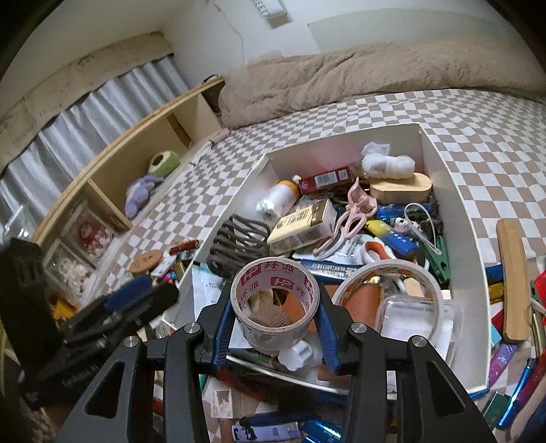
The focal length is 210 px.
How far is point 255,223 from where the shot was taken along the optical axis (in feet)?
0.84

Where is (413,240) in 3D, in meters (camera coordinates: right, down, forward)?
(0.145, 0.007, 0.188)

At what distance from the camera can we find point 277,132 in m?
0.72

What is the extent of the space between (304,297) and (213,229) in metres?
0.17

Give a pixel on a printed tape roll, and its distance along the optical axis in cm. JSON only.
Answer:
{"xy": [274, 303], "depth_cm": 20.8}

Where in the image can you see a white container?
[457,218]

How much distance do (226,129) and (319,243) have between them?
36.25 inches

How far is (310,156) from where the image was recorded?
0.33 m

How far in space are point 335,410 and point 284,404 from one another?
0.179ft

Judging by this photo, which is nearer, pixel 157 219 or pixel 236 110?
pixel 157 219

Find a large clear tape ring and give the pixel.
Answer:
(387, 293)

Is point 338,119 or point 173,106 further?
point 173,106

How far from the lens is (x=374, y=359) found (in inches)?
2.25

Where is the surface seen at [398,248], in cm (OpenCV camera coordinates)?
(12.3, 1.4, 18.5)

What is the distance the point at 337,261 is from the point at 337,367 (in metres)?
0.15

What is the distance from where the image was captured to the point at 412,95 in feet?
1.67

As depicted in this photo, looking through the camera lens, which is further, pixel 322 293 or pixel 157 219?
pixel 157 219

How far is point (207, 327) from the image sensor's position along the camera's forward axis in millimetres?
78

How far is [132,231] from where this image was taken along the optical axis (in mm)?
619

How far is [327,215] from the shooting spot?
0.701 ft
